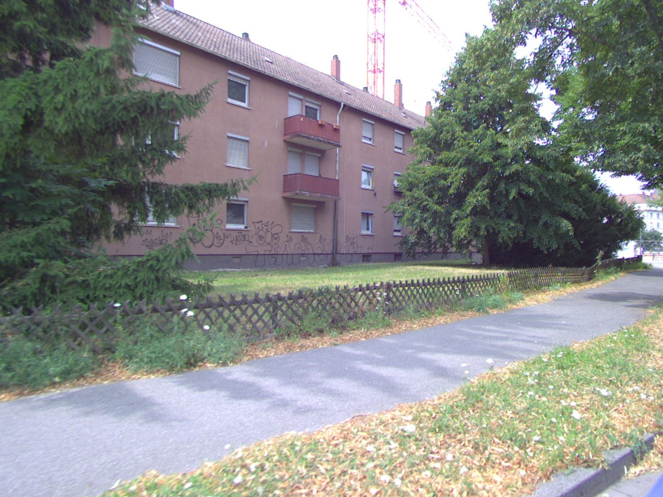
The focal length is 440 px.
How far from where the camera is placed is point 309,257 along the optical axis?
23.6 m

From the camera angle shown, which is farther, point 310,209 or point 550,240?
point 310,209

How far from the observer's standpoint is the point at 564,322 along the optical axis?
794cm

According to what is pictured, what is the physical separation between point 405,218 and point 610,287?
33.9 feet

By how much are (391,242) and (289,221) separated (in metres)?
9.07

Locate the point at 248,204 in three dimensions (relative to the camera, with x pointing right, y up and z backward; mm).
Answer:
(-3913, 1996, -20648)

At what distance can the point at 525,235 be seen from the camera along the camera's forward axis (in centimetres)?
2094

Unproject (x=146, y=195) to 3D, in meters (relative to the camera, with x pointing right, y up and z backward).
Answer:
(-3.88, 1.08, -9.28)

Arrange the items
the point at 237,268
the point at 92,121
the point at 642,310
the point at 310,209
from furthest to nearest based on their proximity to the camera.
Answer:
1. the point at 310,209
2. the point at 237,268
3. the point at 642,310
4. the point at 92,121

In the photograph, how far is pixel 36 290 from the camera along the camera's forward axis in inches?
215

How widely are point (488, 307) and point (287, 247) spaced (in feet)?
47.6

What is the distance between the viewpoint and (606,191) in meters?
26.1

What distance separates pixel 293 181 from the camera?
21.6 m

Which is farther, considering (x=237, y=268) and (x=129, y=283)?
(x=237, y=268)

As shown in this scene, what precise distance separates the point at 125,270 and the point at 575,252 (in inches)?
914

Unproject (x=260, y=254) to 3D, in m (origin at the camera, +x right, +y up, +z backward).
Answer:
(-3.41, -0.29, -21.24)

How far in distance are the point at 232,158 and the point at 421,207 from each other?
10.0 meters

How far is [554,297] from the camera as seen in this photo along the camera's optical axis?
37.4 feet

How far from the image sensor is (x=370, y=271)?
63.2 ft

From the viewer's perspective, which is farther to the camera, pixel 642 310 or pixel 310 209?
pixel 310 209

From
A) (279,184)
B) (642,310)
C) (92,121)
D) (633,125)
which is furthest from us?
(279,184)

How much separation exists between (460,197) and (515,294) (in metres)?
12.9

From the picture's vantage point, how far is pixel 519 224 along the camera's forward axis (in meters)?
21.1
